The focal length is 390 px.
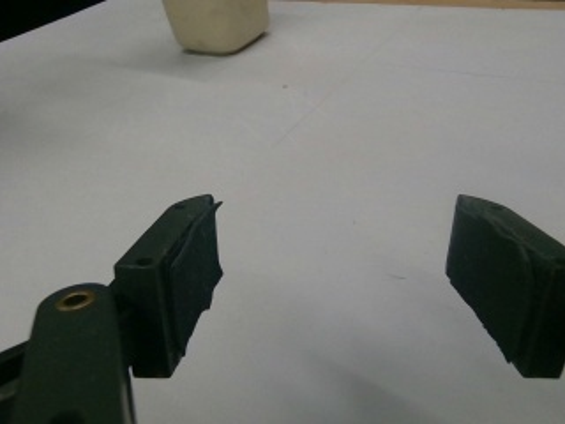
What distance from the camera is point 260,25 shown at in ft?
1.248

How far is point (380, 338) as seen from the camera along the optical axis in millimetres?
141

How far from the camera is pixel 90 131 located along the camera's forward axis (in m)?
0.298

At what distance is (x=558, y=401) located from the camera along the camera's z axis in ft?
0.378

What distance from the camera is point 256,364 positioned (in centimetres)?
14.2

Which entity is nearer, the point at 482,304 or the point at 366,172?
the point at 482,304

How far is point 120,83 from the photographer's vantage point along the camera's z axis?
14.15 inches

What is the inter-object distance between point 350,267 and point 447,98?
6.15 inches

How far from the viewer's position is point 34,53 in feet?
1.530

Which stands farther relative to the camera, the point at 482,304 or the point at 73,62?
the point at 73,62

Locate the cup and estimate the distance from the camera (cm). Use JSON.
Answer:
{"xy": [218, 25], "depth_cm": 34.7}

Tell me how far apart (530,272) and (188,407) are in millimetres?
118

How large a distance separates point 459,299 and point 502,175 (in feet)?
0.266

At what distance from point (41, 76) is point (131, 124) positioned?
186 millimetres

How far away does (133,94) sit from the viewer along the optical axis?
1.107 ft

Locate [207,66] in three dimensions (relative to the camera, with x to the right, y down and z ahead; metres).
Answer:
(-0.069, -0.135, 0.359)

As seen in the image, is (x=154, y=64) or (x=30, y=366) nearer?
(x=30, y=366)

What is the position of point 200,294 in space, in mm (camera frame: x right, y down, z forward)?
(-18, 18, 87)
